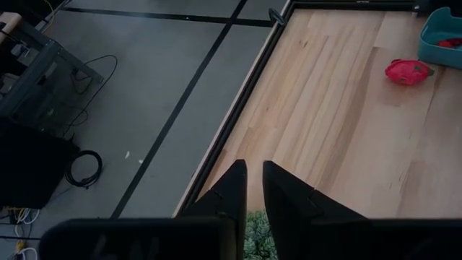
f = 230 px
Q1. Hey, quick question: would the small red bumpy berry be narrow enough for the gripper if the fingers open to 10 centimeters? Answer yes or no.
A1. yes

Q2. Is it left or right that the teal-blue plastic tub near (x=442, y=28) needs to move in order to be horizontally centred in the image?
A2. left

Q3. Compared to the small red bumpy berry, which way vertically is the teal-blue plastic tub near (x=442, y=28) in the image, down or up?
A3. up

